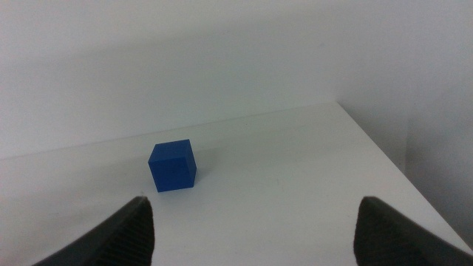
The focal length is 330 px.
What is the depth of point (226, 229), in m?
0.385
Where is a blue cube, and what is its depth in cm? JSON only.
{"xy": [172, 165], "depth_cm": 44.6}
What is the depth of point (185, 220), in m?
0.407
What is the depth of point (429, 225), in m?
0.351
